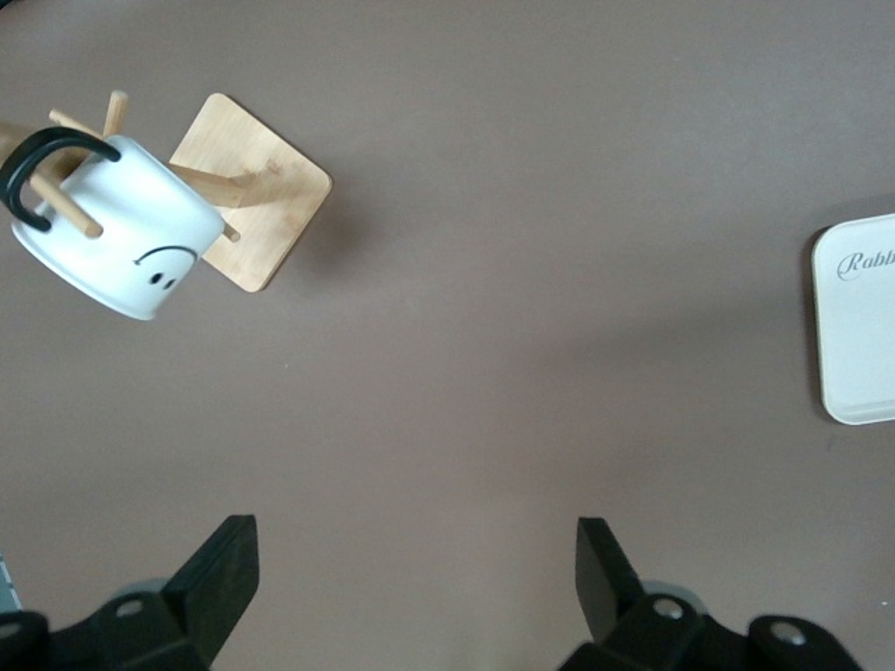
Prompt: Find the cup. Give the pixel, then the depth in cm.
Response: [126, 231], 32 cm

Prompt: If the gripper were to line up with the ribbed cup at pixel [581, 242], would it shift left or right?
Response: I can't see the ribbed cup here.

